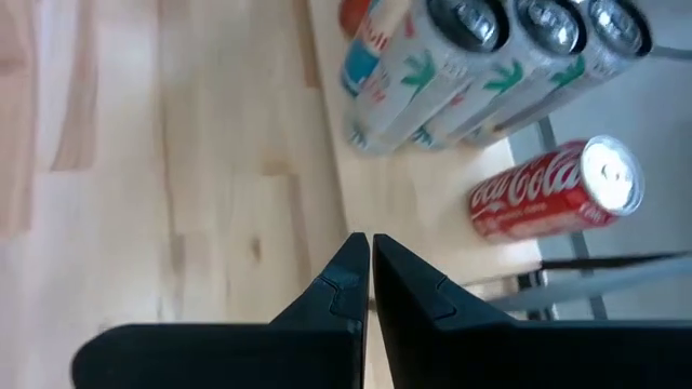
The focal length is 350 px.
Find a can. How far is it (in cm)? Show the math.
Pixel: (566, 193)
Opposite edges: (548, 153), (563, 233)
Apparent span = sqrt((563 - 548)^2 + (233 - 153)^2) = 81 px
Actual span ≈ 6.0 cm
Distance = focal length * actual span / apparent span = 350 * 6.0 / 81 = 25.9 cm
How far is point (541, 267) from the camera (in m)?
0.35
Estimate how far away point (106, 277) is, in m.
0.28
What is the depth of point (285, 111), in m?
0.37
